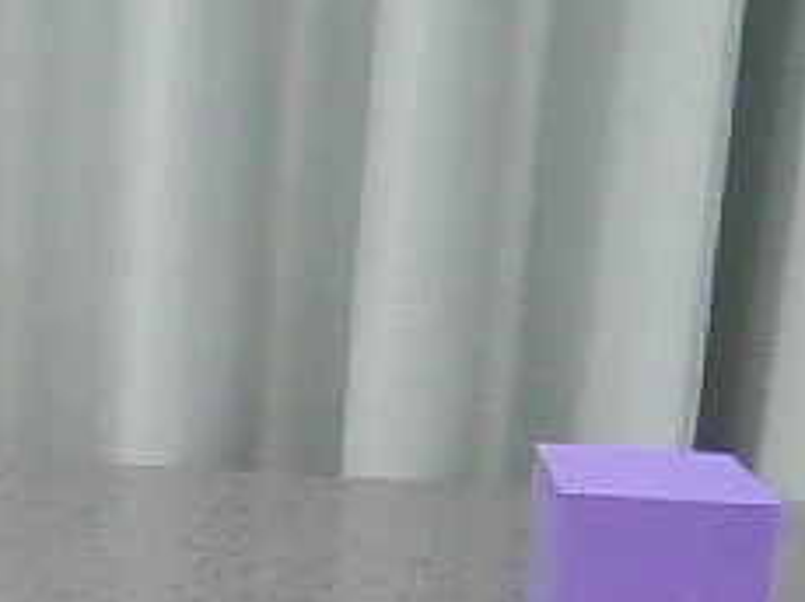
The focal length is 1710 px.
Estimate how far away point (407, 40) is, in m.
0.679
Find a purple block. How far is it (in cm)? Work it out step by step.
Pixel: (649, 537)
Edges: (528, 566), (773, 580)
Size in pixels = √((773 - 528)² + (580 - 566)²) = 245 px
Physical size ≈ 6.8 cm
Depth = focal length × physical size / size in pixels = 1710 × 6.8 / 245 = 47.5 cm
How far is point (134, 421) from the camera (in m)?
0.723
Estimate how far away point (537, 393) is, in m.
0.738
